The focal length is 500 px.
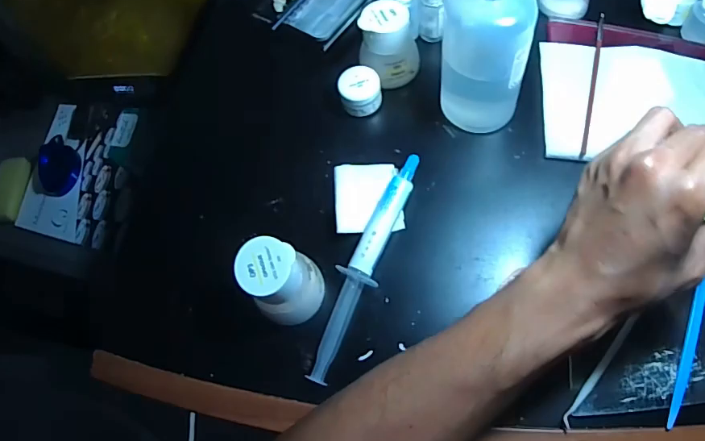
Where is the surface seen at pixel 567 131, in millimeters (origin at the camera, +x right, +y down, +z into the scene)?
(163, -69, 348)

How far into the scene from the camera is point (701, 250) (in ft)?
0.751

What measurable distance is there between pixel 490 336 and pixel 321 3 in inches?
12.47

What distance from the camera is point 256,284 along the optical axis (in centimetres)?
28.9

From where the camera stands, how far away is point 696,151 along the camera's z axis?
8.03 inches

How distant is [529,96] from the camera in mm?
367

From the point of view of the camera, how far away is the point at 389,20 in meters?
0.348

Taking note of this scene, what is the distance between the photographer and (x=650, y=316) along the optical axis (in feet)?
0.951

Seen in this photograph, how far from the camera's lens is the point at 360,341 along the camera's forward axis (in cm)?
32.8

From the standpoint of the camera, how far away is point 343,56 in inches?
16.85

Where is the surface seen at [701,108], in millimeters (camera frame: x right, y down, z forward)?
(290, -95, 334)

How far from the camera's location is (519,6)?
273 mm

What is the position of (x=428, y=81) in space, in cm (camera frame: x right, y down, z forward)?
(6.1, -11.5, 39.7)
